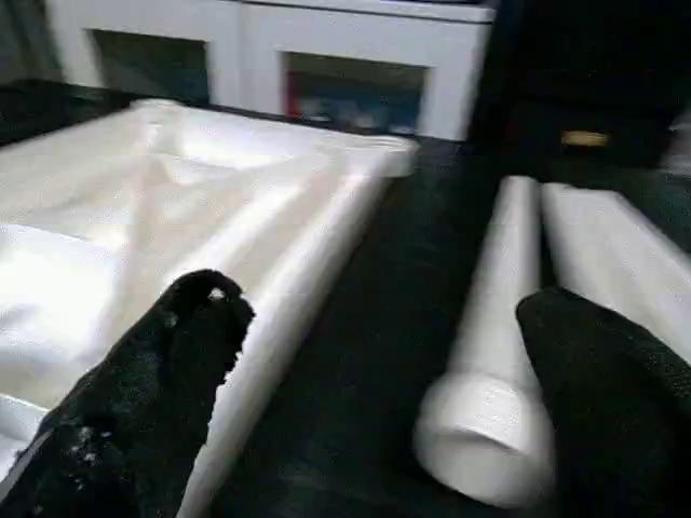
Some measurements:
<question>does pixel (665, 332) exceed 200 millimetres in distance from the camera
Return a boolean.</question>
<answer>True</answer>
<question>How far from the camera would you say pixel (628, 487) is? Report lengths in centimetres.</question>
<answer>6.3 centimetres.</answer>
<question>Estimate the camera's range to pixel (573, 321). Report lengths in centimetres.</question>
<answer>7.9 centimetres.</answer>
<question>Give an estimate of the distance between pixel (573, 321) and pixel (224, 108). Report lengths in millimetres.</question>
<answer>878 millimetres.</answer>
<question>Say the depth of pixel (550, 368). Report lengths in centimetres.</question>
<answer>8.3 centimetres.</answer>
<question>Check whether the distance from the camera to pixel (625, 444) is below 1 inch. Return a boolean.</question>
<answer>False</answer>
